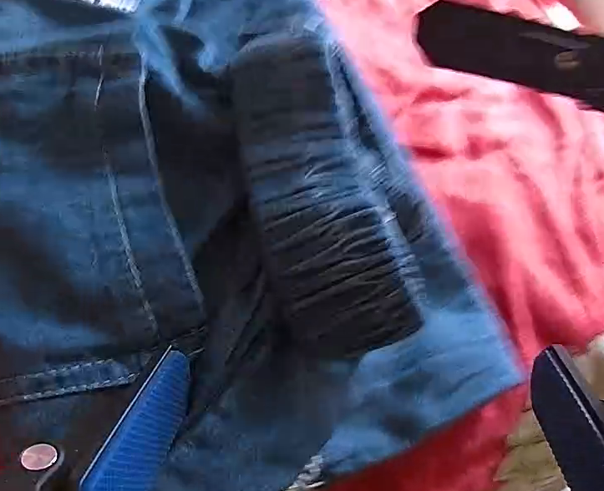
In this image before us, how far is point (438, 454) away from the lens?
19.4 cm

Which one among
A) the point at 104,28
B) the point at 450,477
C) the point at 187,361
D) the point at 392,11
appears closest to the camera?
the point at 187,361

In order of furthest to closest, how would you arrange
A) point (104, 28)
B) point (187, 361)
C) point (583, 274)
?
point (583, 274)
point (104, 28)
point (187, 361)

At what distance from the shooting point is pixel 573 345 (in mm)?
239

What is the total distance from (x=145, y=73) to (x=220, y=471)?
115 millimetres

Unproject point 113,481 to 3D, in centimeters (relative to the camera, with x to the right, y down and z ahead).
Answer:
(-3.3, 4.0, 7.8)

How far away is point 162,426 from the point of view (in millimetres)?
100

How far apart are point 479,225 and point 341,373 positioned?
0.428ft

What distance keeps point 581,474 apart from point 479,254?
16.1cm

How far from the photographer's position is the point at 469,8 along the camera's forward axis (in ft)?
0.385

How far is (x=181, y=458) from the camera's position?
0.113 metres

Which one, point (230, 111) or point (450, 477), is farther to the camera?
point (450, 477)

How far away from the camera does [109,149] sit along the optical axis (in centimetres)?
13.9

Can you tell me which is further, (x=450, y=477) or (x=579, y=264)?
(x=579, y=264)

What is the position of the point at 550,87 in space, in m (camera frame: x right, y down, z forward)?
(0.062, -0.040, 0.115)

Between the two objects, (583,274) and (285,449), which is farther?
(583,274)

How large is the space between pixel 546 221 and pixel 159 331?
229 mm

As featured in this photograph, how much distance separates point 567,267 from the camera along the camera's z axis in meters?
0.258

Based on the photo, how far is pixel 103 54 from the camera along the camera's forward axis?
145 millimetres

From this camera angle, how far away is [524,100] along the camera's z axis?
341 mm

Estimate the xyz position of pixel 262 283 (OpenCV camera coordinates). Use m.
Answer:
(-0.010, 0.010, 0.135)

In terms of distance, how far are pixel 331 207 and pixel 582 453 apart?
0.296ft

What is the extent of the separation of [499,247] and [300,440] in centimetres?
15.3
